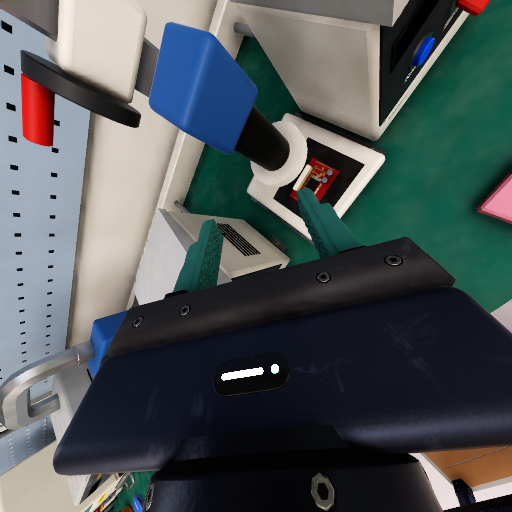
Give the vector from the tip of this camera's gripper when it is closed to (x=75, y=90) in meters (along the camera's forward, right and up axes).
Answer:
(-0.008, -0.140, 0.095)

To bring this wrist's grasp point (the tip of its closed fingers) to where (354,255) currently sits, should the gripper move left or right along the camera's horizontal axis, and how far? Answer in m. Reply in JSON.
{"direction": "right", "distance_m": 0.032}

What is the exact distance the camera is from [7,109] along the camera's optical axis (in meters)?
0.29

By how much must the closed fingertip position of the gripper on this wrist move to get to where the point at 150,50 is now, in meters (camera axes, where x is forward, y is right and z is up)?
(0.018, -0.097, 0.154)

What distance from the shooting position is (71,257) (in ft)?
1.64

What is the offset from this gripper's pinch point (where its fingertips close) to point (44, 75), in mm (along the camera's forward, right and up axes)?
(-14, -156, 100)

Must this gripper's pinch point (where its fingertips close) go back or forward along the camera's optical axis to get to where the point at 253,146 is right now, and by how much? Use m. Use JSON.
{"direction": "forward", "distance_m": 0.022}

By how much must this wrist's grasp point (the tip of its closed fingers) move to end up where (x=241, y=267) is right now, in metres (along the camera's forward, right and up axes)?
(0.130, -0.023, -0.050)

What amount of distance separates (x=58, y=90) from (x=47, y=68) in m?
0.01

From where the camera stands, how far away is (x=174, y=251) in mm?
261

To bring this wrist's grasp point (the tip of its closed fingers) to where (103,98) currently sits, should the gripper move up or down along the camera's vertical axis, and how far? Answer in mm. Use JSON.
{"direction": "up", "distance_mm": 97}

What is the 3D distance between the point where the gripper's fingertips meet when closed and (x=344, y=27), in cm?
17.5

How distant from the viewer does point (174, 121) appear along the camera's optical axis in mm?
118

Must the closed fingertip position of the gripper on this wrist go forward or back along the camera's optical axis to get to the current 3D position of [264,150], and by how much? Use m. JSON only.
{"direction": "forward", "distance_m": 0.034}

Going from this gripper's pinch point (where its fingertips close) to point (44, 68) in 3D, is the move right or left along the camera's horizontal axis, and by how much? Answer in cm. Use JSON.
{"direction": "left", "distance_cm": 15.4}

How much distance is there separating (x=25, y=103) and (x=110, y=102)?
6.3 centimetres

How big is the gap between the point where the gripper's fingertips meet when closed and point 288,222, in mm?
260

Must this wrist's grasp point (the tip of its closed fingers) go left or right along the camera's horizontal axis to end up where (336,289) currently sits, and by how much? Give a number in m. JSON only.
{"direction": "right", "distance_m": 0.023}

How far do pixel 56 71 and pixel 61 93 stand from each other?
14mm

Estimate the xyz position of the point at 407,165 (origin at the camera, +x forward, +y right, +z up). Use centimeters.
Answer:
(29.8, 24.5, 14.7)
